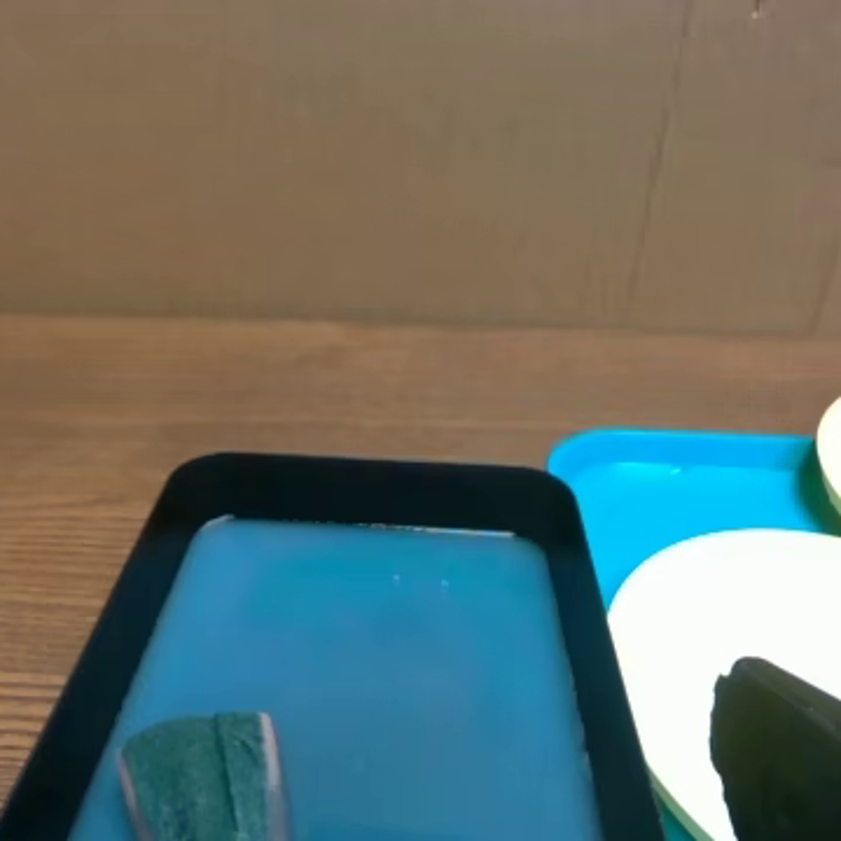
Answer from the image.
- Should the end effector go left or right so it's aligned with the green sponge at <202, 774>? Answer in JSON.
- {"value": "left"}
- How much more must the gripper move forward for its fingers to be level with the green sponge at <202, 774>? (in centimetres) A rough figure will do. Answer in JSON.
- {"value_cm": 9}
